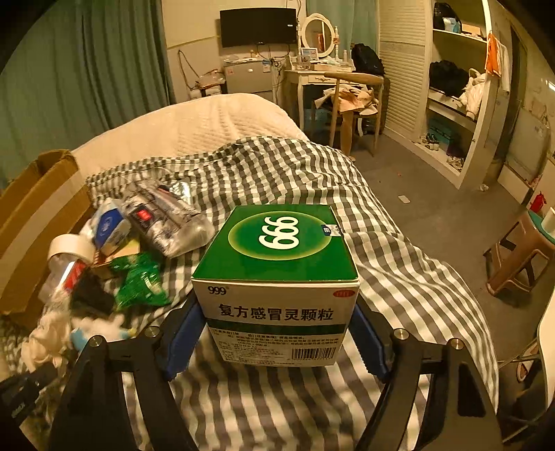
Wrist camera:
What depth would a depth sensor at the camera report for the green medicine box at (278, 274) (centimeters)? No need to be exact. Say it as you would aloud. Nine centimetres.
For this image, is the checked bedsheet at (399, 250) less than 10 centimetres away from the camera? No.
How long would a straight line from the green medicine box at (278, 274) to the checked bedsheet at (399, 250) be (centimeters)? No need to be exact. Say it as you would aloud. Eighteen centimetres.
